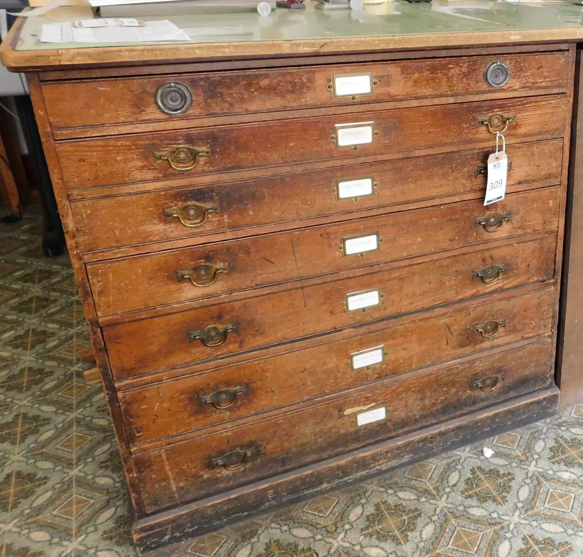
- depth of the white paper on desk at pixel (114,33)
[A] 0.86 m
[B] 1.60 m
[C] 0.46 m
- [B] 1.60 m
- What's the depth of the surface at (8,402) in this frame?
[A] 0.74 m
[B] 2.40 m
[C] 0.41 m
[D] 1.34 m
- [B] 2.40 m
- How far is the brass label holder at pixel (358,86) to the white paper on desk at pixel (114,33)?
[A] 0.73 m
[B] 0.29 m
[C] 0.46 m
- [C] 0.46 m
- Determine whether the auction lot tag is located at a distance greater than 0.97 m from the camera.
[A] Yes
[B] No
- [A] Yes
- Quick one: depth of the antique wooden chest of drawers at pixel (309,262)?
[A] 2.77 m
[B] 1.78 m
- [B] 1.78 m
- Depth estimate for the surface at (396,310), please.
[A] 1.90 m
[B] 5.90 m
[C] 10.40 m
[D] 3.35 m
- [A] 1.90 m
- Depth to the brass label holder at pixel (358,86), please.
[A] 4.45 m
[B] 1.68 m
[C] 1.03 m
[D] 2.74 m
- [B] 1.68 m
